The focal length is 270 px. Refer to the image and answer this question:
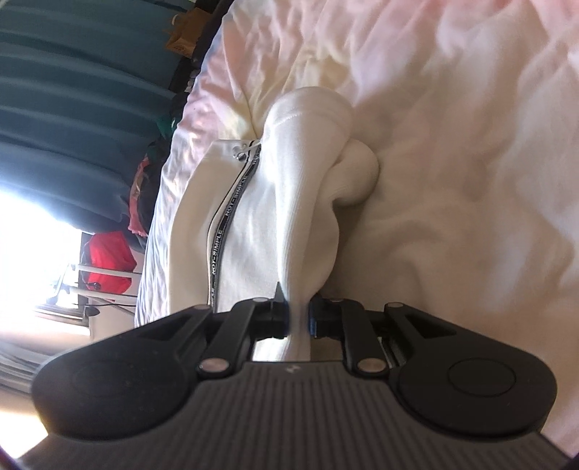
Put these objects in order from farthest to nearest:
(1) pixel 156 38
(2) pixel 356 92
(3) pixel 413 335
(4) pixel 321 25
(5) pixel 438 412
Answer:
(1) pixel 156 38, (4) pixel 321 25, (2) pixel 356 92, (3) pixel 413 335, (5) pixel 438 412

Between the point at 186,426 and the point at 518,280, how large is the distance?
0.13m

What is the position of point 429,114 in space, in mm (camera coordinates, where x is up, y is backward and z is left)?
(62, -127, -75)

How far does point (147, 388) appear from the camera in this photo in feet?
0.14

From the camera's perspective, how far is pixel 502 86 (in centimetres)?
8.8

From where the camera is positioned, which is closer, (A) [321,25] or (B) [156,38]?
(A) [321,25]

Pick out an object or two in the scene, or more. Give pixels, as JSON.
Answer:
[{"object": "white garment", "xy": [195, 217]}]

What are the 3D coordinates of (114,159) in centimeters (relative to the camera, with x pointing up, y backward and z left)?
(38.3, -126.4, 104.2)

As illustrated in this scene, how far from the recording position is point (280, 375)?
55 mm

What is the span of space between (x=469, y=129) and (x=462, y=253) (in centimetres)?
6.2

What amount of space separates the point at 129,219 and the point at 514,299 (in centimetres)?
159.2

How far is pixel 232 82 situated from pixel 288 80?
130 millimetres

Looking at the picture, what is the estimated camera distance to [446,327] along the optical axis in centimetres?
7.0

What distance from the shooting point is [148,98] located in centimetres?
129.3

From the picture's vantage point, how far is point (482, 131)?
0.337 feet

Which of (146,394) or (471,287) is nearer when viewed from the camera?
(146,394)

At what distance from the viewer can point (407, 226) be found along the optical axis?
131mm

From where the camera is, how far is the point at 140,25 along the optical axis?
1.11m
